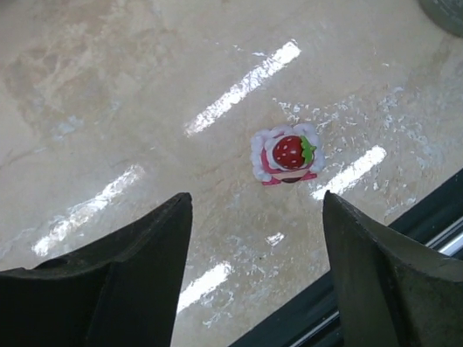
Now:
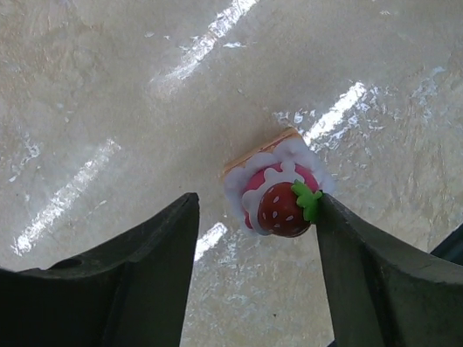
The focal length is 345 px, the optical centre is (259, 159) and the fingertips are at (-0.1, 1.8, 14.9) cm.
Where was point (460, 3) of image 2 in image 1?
[415, 47]
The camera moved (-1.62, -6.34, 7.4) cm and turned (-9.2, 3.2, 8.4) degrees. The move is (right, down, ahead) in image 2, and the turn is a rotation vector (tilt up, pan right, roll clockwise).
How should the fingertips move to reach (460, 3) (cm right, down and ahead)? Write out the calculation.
Match in image 1: (415, 47)
Lens distortion: small
Without the rotation = (415, 47) rotated by (9.2, -3.2, -8.4) degrees = (380, -37)
Shift in x = 380 - 460 = -80 px
Pixels from centre = 380 - 259 = 121 px
Depth = (focal length · move right - pixels from centre · move ahead) / shift = (345 · (-1.62) - 121 · 7.4) / (-80) = (-558.9 - 895.4) / (-80) = -1454.3 / (-80) = 18.2 cm
Right of the camera ≈ 10.8 cm
Down from the camera ≈ -8.3 cm
Offset = (right, down, depth) - fingertips = (10.8, -8.3, 18.2) - (-0.1, 1.8, 14.9) = (10.9, -10.1, 3.3) cm
Between the fingers? no
